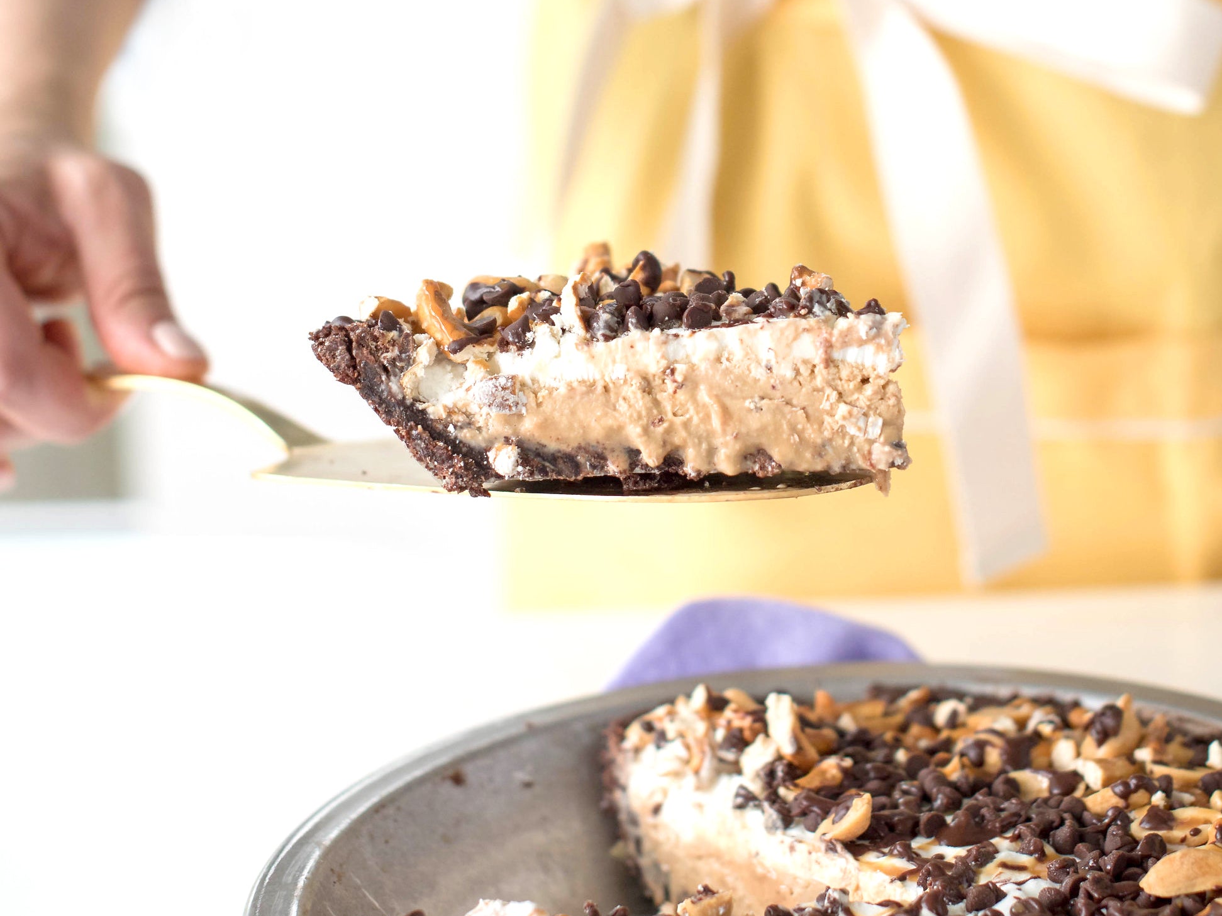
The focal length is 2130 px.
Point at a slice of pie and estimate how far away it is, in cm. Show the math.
Position in the image: (631, 375)
Edge pixels: (319, 359), (897, 388)
Size in pixels = √((897 - 319)² + (388 - 359)²) = 579 px
Real size ≈ 11.0 cm
Depth = focal length · real size / size in pixels = 2130 · 11.0 / 579 = 40.5 cm
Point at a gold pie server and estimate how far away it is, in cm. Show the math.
Position in the image: (412, 476)
Edge pixels: (90, 378), (865, 481)
Size in pixels = √((865 - 90)² + (481 - 378)²) = 782 px
Real size ≈ 15.9 cm
Depth = focal length · real size / size in pixels = 2130 · 15.9 / 782 = 43.3 cm
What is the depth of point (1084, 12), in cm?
58.0
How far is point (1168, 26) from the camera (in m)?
0.567
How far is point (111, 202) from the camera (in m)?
0.495
